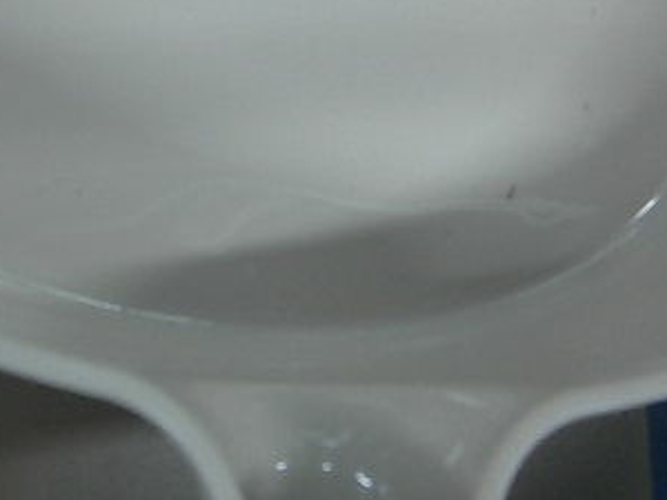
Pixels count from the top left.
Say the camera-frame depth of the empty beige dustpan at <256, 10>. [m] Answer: 0.197 metres
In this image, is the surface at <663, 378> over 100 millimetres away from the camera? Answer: Yep
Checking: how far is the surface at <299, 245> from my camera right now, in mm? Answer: 194 millimetres
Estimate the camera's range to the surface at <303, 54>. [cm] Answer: 19.9 centimetres
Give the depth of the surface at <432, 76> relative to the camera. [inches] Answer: 8.1 inches
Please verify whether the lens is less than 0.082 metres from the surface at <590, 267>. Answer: Nope
